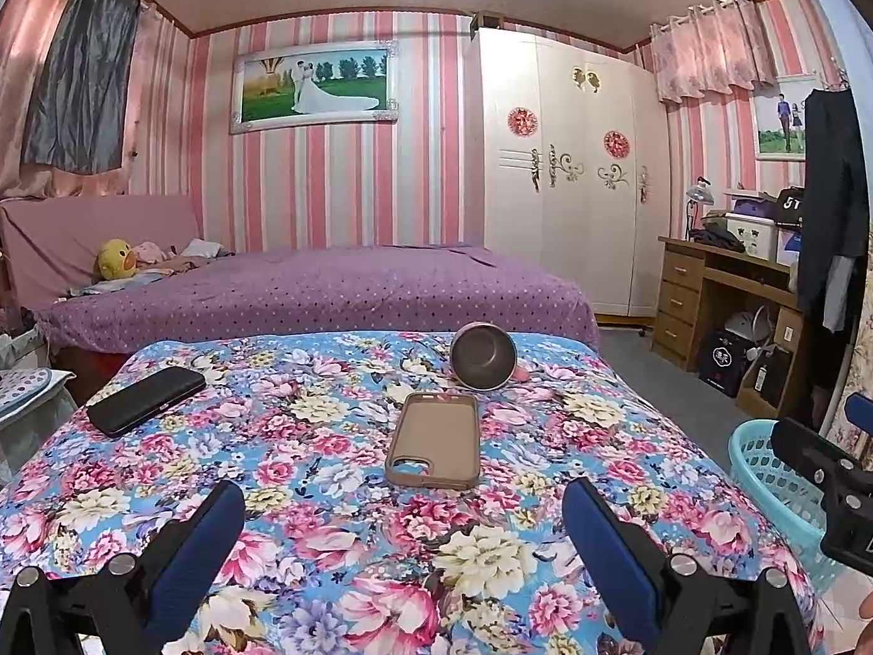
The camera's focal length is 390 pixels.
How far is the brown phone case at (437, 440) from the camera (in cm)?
34.9
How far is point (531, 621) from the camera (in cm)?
17.5
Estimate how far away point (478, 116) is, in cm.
219.8
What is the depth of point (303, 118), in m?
2.486
